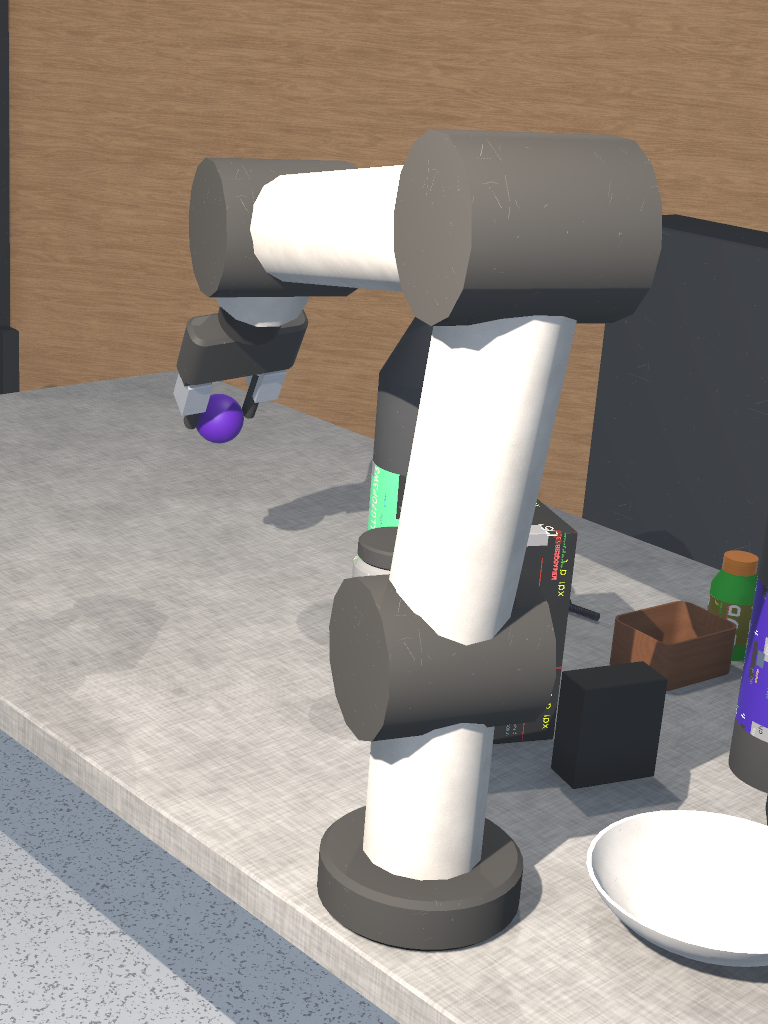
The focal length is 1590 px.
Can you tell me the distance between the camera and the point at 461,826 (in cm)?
97.1

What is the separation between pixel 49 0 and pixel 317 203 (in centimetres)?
303.0

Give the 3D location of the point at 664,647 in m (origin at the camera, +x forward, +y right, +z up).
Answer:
(1.333, 0.235, -0.113)

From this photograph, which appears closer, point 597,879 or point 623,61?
point 597,879

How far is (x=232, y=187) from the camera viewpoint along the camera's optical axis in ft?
3.630

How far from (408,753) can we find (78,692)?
1.327 feet

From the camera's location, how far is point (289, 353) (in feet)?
4.250

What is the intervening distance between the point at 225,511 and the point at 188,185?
230.9 centimetres

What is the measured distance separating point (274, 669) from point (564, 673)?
0.906 ft

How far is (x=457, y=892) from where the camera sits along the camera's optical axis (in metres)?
0.965

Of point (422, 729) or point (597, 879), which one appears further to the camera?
point (597, 879)

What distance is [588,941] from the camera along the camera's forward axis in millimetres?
987

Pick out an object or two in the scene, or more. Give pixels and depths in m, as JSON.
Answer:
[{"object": "bolt", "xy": [583, 612], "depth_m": 1.480}, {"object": "bowl", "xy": [688, 883], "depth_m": 1.052}]

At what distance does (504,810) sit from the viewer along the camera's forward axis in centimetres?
113.4

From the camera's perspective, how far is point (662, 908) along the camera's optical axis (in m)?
1.021

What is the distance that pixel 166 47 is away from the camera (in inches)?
147.67

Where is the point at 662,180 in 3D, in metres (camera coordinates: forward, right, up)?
(3.682, 0.644, 0.766)

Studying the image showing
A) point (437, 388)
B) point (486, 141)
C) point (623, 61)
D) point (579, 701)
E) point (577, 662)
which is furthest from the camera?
point (623, 61)
